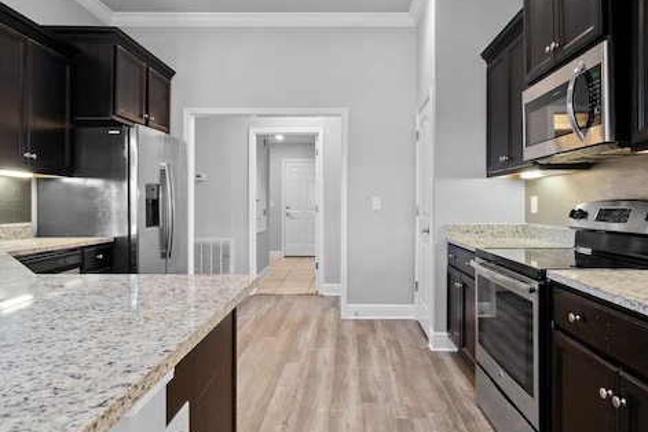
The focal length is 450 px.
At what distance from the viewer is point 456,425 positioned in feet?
7.35

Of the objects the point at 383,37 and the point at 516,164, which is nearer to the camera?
the point at 516,164

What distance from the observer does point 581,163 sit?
2.35 metres

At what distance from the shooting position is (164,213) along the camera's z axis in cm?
357

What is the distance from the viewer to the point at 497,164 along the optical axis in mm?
3019

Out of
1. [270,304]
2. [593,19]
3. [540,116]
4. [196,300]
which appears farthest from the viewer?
[270,304]

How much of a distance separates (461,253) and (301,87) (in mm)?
2257

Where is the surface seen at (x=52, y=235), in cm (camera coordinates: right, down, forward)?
(-194, 14, 336)

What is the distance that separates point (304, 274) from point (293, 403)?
4421 mm

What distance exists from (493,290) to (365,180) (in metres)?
2.18

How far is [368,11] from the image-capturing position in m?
4.02

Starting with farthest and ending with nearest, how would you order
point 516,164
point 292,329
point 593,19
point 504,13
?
point 292,329, point 504,13, point 516,164, point 593,19

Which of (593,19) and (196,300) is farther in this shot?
(593,19)

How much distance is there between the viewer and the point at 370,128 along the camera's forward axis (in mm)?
4177

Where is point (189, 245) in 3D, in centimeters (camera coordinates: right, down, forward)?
(-127, 27, 433)

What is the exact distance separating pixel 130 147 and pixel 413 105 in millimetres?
2445

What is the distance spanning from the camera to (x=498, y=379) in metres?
2.10

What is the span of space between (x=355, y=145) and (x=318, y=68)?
81cm

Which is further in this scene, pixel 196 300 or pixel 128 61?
pixel 128 61

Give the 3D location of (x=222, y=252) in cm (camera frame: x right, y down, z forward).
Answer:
(-121, 43, 546)

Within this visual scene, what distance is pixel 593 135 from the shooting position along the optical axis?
1.64 m

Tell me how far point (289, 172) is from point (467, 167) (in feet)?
20.7

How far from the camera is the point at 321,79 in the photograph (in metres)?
4.20
